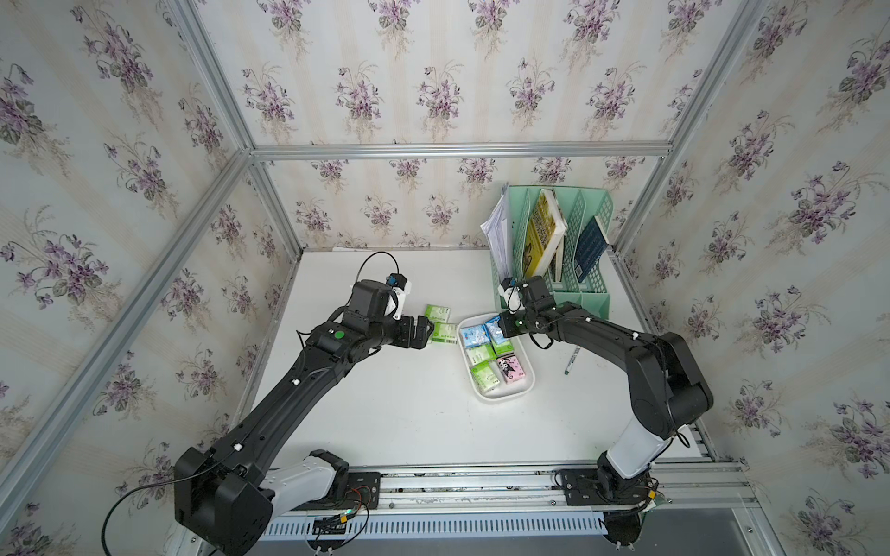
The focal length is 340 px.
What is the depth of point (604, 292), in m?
1.019
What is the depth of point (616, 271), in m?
1.189
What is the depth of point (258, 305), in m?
1.029
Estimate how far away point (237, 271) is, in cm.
93.8
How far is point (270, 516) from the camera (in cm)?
43.8
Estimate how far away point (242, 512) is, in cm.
38.1
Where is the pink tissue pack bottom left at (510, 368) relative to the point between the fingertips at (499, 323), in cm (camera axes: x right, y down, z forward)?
2.3, 11.5, -4.2
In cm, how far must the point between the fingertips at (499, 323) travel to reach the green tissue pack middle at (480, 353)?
9.9
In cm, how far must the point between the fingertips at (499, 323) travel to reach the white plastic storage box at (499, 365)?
11.5
